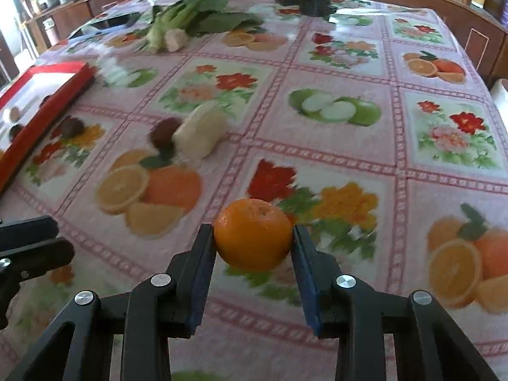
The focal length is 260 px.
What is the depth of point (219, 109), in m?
0.19
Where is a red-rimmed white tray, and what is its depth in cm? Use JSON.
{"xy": [43, 83], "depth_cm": 31.9}
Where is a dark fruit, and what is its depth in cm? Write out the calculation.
Location: (161, 133)
Opposite edges: (156, 148), (170, 117)
Size in the image = sqrt((170 - 156)^2 + (148 - 117)^2) = 34 px
Physical size: about 2.7 cm
Depth = focal length * physical size / size in the image = 260 * 2.7 / 34 = 20.6 cm
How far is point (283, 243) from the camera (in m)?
0.10
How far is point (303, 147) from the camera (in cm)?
19.5
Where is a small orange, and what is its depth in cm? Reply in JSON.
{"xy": [253, 232], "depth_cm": 10.3}
